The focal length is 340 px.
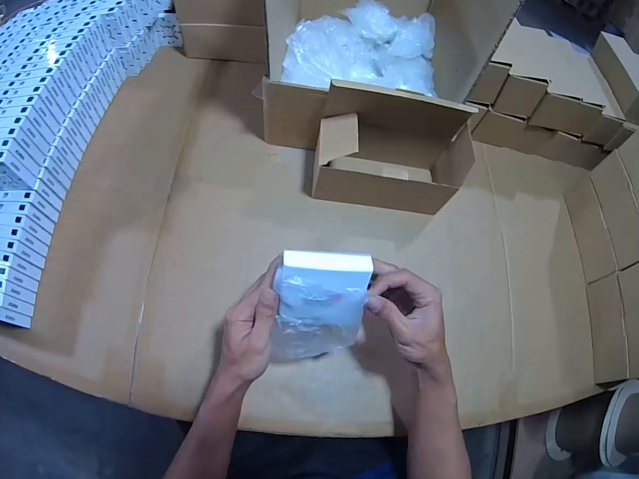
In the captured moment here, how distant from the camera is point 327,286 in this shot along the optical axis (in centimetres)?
32.0

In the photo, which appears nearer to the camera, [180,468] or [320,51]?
[180,468]

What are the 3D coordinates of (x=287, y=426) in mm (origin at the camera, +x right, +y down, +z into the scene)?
(-37, 257, 407)

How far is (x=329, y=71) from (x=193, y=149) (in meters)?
0.271

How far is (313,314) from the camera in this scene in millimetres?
345

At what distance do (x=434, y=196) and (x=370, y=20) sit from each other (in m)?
0.355

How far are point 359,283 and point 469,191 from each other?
385mm

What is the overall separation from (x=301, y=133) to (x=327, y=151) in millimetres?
73

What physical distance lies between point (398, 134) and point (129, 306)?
1.761 feet

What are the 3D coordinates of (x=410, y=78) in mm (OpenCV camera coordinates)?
(174, -290, 549)

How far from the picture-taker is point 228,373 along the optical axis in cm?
32.8

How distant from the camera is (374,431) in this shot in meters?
0.419

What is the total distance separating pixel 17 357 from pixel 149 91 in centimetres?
58.6

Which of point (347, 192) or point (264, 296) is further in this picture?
point (347, 192)

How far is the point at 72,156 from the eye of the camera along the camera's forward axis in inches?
18.51

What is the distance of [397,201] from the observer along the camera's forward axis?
0.482m

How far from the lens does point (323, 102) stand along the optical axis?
0.441m

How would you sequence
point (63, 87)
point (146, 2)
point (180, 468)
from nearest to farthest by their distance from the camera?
point (180, 468)
point (63, 87)
point (146, 2)

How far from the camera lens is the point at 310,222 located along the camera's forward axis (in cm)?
51.5

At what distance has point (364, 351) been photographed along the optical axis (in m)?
0.464

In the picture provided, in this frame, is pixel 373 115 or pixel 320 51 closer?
pixel 320 51

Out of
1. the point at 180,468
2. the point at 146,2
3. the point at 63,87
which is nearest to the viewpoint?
the point at 180,468

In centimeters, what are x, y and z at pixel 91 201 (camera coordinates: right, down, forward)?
(-39.1, -6.0, 47.7)
